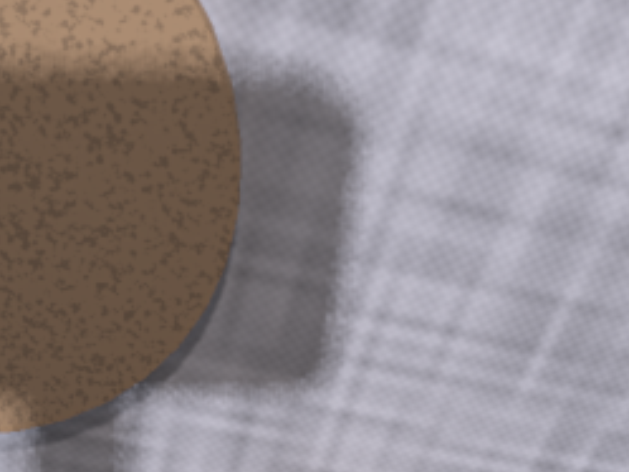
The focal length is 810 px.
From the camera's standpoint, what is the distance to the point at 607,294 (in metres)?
0.116

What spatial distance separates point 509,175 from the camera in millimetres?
108

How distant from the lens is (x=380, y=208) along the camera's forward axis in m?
0.110

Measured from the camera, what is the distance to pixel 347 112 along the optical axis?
0.340 feet

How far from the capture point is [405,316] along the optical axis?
117 mm

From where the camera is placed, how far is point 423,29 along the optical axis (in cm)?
10.0
